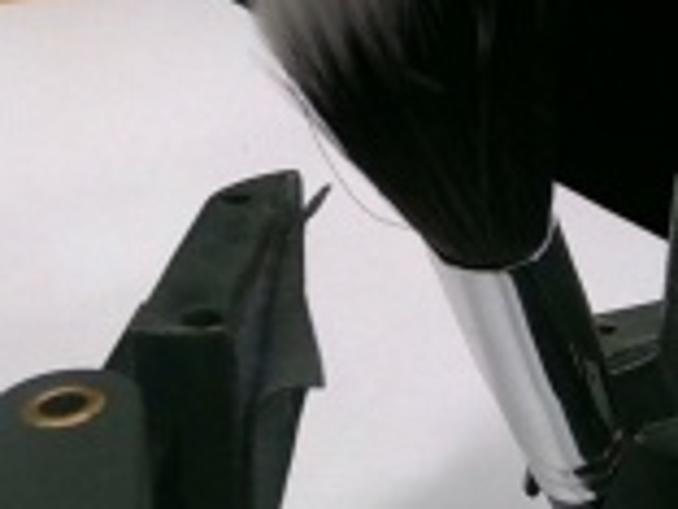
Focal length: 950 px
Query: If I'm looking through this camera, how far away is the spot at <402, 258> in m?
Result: 0.408
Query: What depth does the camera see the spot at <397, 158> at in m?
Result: 0.075
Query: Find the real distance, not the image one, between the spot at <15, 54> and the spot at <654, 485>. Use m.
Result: 0.419
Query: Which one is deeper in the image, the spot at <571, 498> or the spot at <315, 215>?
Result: spot at <315, 215>
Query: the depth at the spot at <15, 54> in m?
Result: 0.462
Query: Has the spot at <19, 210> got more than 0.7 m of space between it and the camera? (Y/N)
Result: N.
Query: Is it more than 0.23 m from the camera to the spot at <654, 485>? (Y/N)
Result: N.
